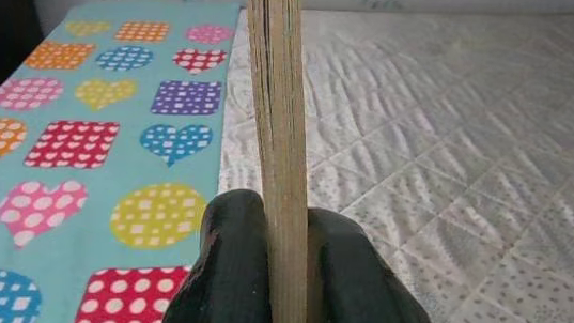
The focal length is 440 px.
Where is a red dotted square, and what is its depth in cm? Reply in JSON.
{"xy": [78, 144], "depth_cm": 75.7}
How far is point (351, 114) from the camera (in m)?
0.845
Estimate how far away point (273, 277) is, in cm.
7.8
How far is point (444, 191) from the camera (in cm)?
66.7
